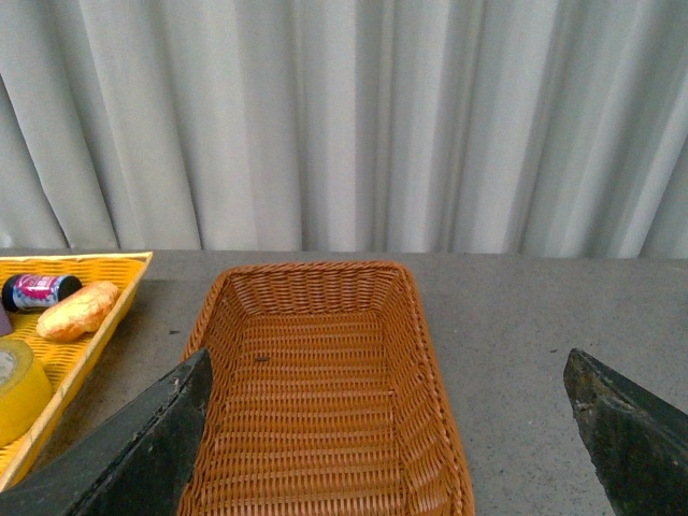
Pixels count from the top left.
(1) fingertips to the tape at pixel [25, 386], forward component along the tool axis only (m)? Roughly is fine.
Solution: About 0.21 meters along the axis.
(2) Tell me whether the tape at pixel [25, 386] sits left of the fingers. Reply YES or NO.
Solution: YES
